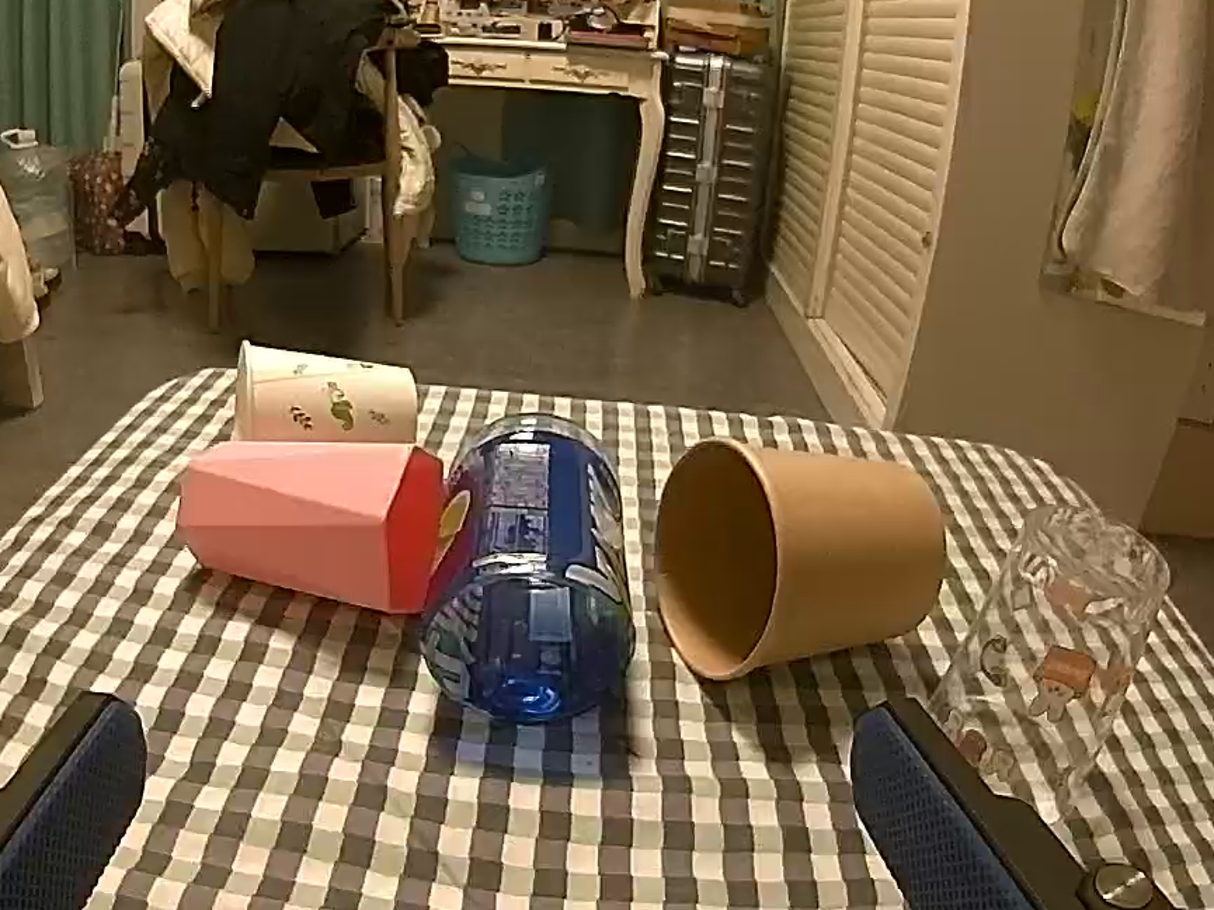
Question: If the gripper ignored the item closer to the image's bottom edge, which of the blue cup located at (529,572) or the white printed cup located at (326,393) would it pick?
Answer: The white printed cup

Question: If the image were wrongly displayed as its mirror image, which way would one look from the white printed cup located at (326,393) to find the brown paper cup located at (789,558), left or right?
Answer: Left

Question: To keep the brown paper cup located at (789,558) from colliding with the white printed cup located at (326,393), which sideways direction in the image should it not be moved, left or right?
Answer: Left

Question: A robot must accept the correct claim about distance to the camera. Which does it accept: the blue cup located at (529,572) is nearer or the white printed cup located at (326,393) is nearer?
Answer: The blue cup is nearer

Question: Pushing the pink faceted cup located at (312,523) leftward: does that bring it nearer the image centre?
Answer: No

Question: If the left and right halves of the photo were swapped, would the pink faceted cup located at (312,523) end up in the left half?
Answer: No

